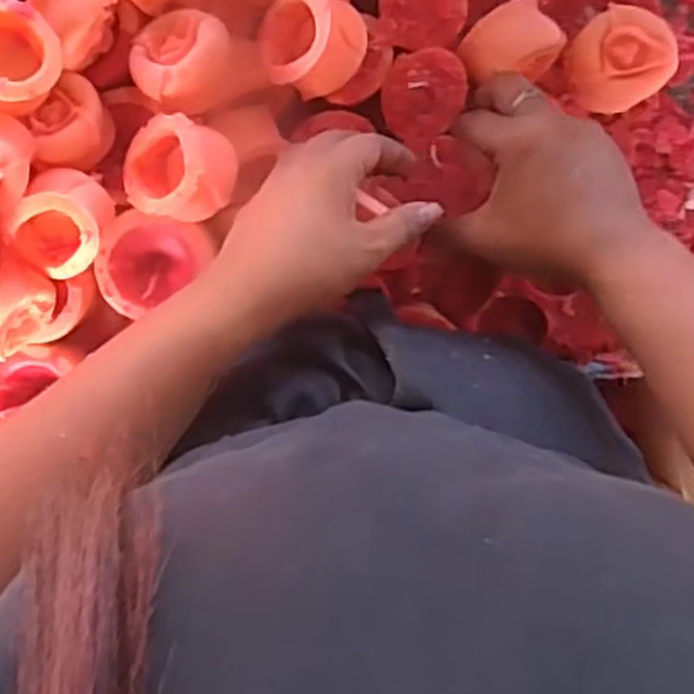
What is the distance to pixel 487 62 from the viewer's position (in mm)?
476

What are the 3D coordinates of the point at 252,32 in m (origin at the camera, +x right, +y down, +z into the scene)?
(-0.056, -0.185, 0.474)

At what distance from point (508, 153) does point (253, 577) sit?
315 millimetres

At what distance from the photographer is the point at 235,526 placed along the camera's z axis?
0.215m

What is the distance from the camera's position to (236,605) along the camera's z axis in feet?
0.652

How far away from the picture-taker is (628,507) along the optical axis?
0.229 meters

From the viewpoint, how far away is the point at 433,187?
48.6 cm

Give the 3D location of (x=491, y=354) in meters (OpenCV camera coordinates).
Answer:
(0.069, 0.002, 0.437)

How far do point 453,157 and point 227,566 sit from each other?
0.331m

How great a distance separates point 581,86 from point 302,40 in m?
0.166

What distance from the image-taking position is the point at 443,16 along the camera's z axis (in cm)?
47.6

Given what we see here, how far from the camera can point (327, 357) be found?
0.404 m

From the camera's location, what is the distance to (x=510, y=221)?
0.455 meters

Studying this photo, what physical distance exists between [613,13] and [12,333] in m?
0.383

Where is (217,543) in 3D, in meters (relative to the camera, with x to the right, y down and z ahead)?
(-0.033, 0.047, 0.210)

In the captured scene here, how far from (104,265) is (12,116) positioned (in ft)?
0.325

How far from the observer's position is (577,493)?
0.236 meters
